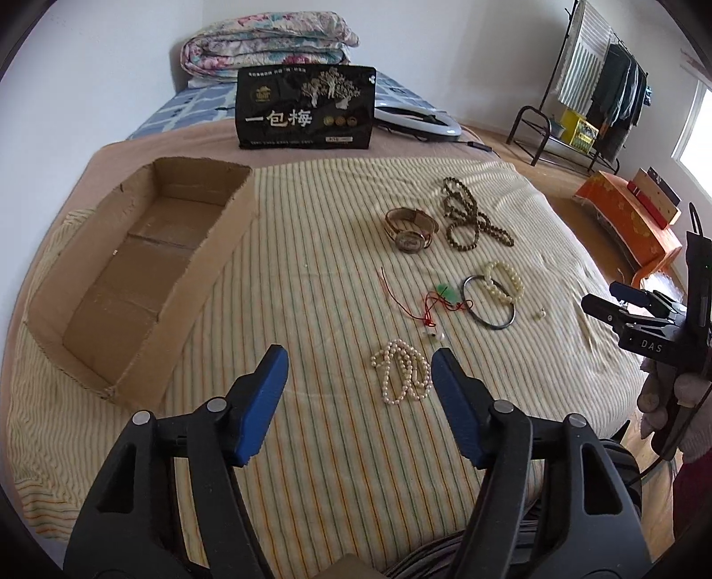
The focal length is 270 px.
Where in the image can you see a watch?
(410,230)

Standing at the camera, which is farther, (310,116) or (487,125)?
(487,125)

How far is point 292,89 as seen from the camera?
36.5cm

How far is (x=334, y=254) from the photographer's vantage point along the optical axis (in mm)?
280

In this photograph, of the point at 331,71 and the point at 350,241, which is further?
the point at 331,71

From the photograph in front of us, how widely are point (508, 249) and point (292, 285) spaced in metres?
0.284

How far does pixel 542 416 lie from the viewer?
0.195 metres

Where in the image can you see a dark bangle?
(494, 326)

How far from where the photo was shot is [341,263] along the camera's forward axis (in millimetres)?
274

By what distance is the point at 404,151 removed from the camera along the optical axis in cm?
47.1

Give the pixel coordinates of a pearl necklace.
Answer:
[403,377]

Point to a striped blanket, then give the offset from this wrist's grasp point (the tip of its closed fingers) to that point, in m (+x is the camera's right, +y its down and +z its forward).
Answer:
[312,446], offset (-0.032, 0.083, 0.039)

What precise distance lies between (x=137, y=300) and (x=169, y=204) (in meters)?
0.147

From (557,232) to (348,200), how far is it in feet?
1.229

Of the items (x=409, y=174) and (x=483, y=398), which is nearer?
(x=483, y=398)

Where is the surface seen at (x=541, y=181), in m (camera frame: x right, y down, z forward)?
(1.172, -0.634, 1.372)

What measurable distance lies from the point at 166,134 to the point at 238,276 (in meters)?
0.491

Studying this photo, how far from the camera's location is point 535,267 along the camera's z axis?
1.049ft

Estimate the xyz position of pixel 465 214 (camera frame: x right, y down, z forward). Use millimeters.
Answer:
(149, -91, 349)

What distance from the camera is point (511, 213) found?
0.395 meters

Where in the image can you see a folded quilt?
[267, 45]

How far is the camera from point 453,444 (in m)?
0.179

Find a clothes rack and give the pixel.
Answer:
[601,98]
